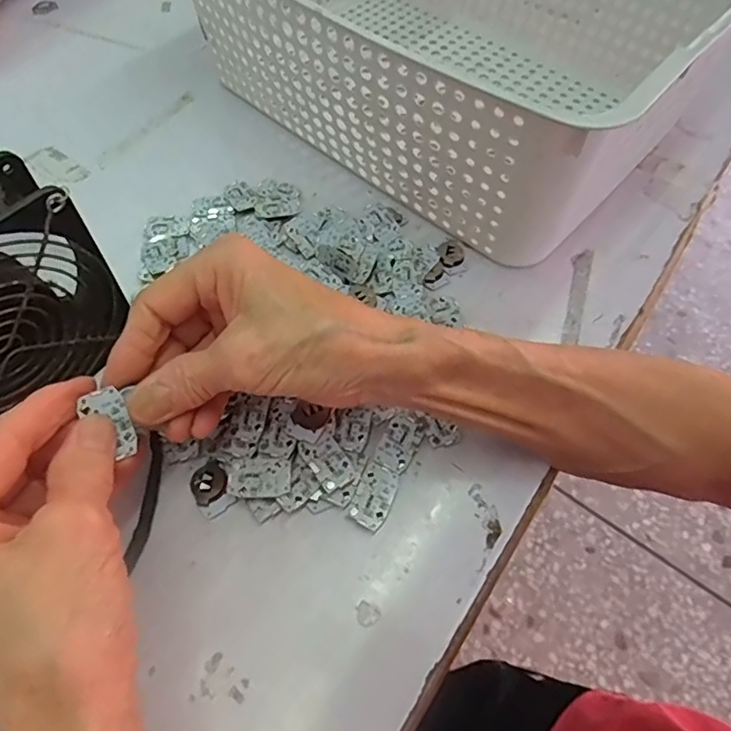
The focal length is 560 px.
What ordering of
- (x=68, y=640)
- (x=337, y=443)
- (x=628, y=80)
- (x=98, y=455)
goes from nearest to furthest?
1. (x=68, y=640)
2. (x=98, y=455)
3. (x=337, y=443)
4. (x=628, y=80)

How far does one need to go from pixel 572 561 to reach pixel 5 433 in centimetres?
103.0

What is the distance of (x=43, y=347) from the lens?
26.4cm

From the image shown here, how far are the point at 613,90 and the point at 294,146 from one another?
0.274 m

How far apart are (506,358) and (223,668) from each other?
177 millimetres

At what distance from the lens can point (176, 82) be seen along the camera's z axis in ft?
1.456

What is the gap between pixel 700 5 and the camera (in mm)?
373

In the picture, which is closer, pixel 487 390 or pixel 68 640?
pixel 68 640

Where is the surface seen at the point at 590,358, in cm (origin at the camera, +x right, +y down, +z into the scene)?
(10.4, -0.5, 26.4)

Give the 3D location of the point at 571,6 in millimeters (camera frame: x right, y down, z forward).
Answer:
(173, -300, 440)

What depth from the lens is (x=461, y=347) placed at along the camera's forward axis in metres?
0.236

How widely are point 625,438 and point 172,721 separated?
0.742 ft

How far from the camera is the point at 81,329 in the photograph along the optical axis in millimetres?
281

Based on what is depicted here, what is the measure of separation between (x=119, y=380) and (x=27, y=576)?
0.083 meters

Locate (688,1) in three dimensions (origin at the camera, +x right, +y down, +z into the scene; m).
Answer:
(0.230, -0.259, 0.376)

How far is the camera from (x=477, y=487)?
11.33 inches

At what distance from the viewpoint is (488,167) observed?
0.289m

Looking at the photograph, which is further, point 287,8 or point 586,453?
point 287,8

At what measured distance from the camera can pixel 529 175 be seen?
281 millimetres

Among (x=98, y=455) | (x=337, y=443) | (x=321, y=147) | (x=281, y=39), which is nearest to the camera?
(x=98, y=455)

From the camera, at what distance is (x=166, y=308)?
230 mm

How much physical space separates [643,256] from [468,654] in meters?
0.820

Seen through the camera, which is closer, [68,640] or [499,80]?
[68,640]
